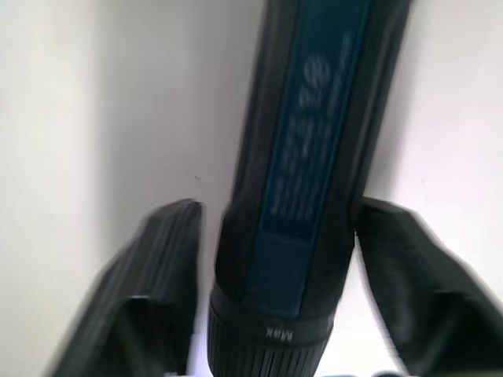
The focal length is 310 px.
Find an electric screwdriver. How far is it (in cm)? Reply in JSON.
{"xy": [327, 55], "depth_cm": 6.3}
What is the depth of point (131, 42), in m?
0.10
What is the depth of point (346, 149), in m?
0.07
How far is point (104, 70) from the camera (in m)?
0.10
